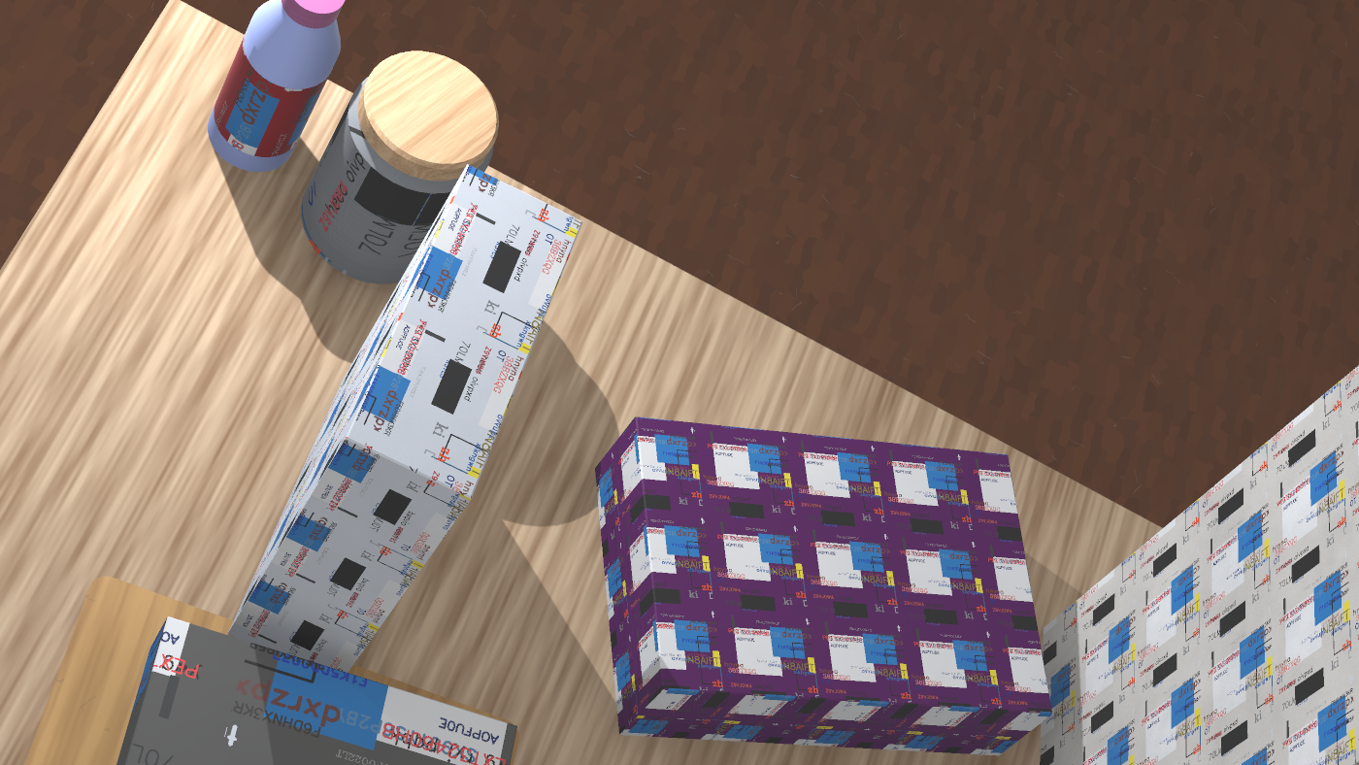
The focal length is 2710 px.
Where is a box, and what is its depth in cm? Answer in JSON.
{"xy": [410, 424], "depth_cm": 117.3}
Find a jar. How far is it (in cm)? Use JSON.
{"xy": [396, 163], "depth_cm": 136.5}
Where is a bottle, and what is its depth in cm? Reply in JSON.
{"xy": [275, 82], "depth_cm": 139.5}
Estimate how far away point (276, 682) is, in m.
1.280
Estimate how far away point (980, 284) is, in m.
2.641
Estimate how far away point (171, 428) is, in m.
1.369
